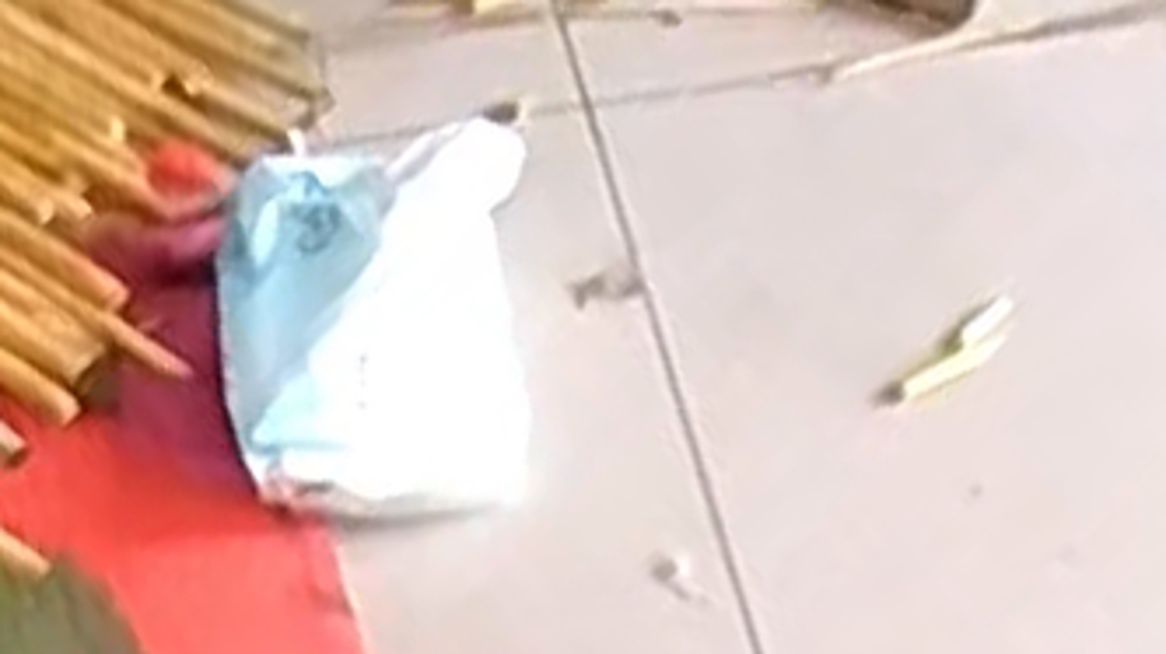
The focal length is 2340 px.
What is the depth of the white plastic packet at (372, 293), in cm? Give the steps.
Edge pixels: (428, 130), (428, 517)
Actual size ≈ 14.2 cm
Size in pixels = 517 - 130 = 387 px
Distance = focal length · actual size / size in pixels = 2340 · 14.2 / 387 = 85.9 cm
